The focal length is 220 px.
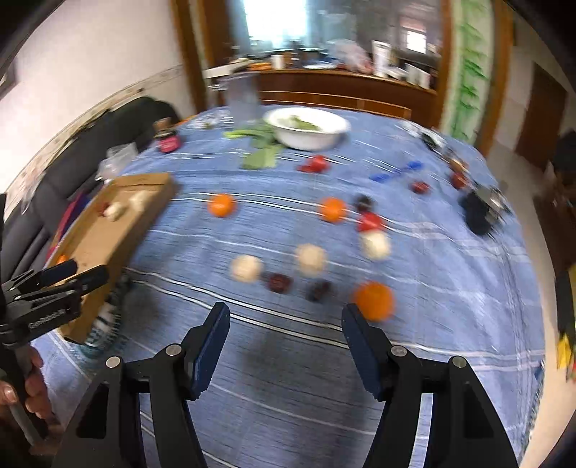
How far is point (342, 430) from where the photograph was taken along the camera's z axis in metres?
0.130

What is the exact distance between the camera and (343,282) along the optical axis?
0.714ft

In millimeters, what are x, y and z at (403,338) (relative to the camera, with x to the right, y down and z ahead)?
(111, 85, 172)

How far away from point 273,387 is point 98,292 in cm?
24.4

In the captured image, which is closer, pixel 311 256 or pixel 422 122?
pixel 311 256

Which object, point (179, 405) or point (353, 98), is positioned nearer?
point (179, 405)

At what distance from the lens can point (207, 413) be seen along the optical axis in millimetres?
145

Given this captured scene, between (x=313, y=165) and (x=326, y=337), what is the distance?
25.2 centimetres

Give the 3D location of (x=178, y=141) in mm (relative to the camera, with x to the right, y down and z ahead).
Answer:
(-264, -265, 456)

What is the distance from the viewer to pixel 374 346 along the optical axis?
0.250ft

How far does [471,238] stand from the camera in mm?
225

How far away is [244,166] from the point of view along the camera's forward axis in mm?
360

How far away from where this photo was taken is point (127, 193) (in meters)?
0.372

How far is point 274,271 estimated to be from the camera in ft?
0.762

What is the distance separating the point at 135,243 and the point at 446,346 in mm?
404

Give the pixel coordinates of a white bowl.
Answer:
[306, 128]

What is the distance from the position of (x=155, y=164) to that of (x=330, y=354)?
51.4cm

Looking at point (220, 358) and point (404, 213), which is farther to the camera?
point (404, 213)
